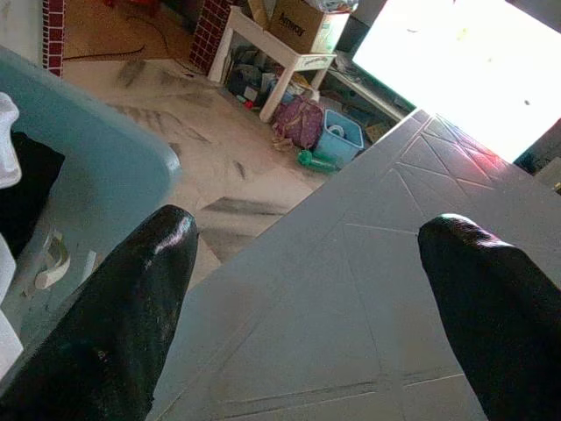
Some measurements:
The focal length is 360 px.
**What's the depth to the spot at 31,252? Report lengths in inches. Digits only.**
11.6

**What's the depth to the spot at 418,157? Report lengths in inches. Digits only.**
17.6

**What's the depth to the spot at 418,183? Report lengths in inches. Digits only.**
15.1

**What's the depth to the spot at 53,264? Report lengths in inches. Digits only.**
12.5

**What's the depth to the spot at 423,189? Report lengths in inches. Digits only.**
14.9

